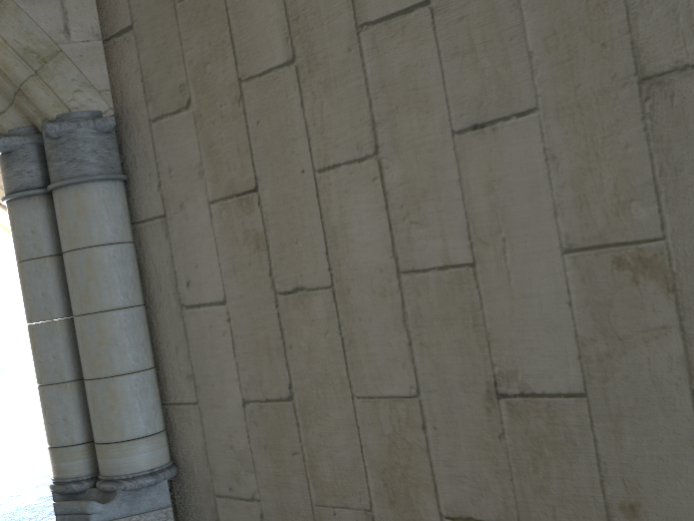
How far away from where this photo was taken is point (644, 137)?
1.97m

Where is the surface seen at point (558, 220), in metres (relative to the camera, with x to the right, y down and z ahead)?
(0.50, -0.09, 2.12)

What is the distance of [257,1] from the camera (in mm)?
2715

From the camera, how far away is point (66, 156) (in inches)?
121

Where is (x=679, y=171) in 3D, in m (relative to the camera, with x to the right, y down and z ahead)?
(0.70, -0.19, 1.93)

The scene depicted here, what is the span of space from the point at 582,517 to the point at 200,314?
1473mm

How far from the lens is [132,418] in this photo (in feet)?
10.1

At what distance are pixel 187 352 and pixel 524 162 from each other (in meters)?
1.49

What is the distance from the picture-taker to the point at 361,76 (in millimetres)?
2475

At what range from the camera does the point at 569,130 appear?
208 cm

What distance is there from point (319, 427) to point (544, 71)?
126cm

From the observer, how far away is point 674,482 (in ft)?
6.54

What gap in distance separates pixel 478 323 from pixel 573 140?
53 cm

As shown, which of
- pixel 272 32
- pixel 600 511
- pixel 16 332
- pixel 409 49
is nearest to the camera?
pixel 600 511

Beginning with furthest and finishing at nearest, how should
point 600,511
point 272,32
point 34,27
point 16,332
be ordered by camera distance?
1. point 16,332
2. point 34,27
3. point 272,32
4. point 600,511

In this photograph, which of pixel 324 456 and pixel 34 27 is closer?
pixel 324 456

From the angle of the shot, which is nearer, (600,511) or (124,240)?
(600,511)

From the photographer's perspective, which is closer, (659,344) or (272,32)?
(659,344)

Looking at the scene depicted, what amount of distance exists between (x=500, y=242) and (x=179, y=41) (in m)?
1.39

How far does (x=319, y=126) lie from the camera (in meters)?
2.60

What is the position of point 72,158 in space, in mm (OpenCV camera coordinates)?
(-967, -360, 3078)

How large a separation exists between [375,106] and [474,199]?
41cm

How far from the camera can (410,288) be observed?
7.98 feet
